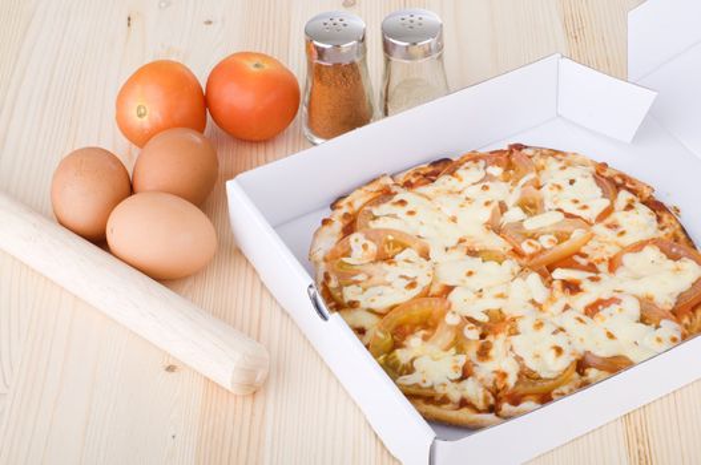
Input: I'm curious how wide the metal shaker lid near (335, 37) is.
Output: 3cm.
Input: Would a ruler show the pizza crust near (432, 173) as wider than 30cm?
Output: No.
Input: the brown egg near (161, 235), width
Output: 4cm.
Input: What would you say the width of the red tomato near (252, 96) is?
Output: 5cm.
